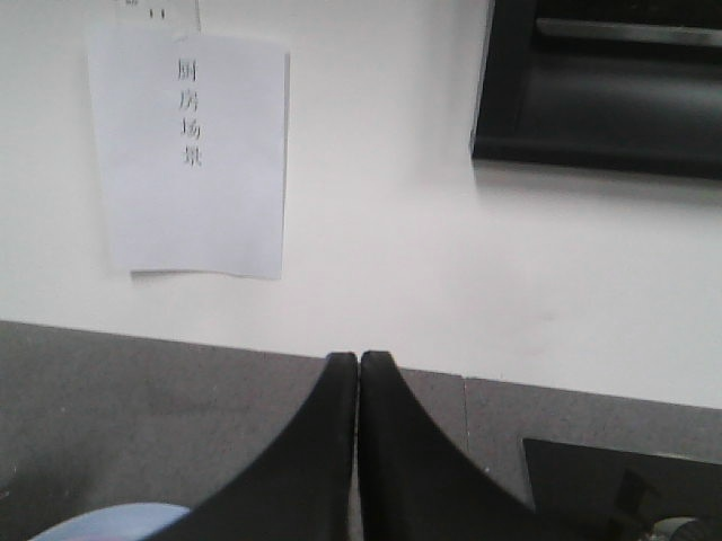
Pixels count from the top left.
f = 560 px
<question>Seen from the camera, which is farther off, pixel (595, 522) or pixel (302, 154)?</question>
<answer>pixel (302, 154)</answer>
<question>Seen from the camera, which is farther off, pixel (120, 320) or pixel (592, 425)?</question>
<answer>pixel (120, 320)</answer>
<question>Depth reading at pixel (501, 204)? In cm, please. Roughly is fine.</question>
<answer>64</answer>
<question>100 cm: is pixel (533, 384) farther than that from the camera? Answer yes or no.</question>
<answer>no</answer>
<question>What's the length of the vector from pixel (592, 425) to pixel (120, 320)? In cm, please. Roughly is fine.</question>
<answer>62</answer>
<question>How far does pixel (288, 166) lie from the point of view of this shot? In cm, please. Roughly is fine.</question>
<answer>65</answer>
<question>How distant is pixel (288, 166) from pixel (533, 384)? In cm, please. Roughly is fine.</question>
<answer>41</answer>
